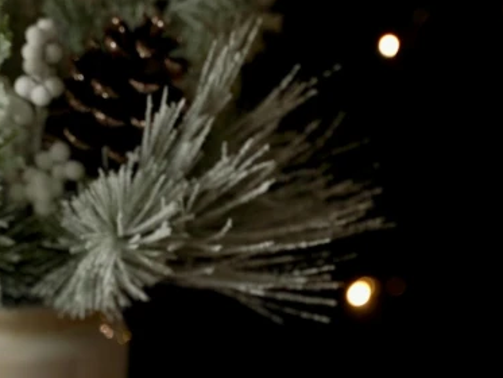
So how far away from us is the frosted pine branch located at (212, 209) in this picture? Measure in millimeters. 1015 mm
